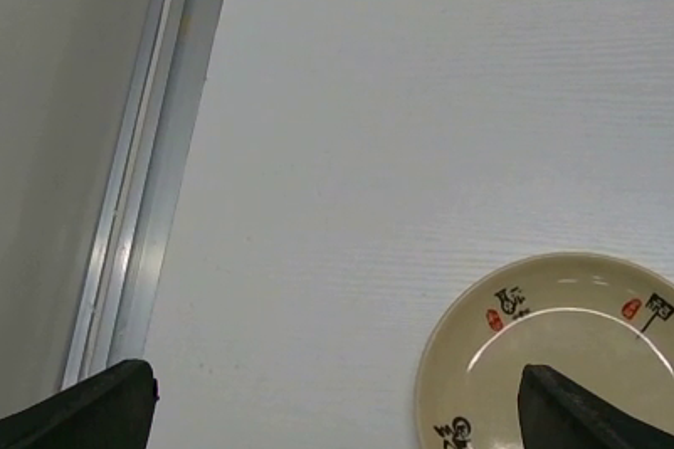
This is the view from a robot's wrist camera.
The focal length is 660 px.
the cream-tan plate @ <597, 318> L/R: Right
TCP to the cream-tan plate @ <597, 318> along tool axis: 0.124 m
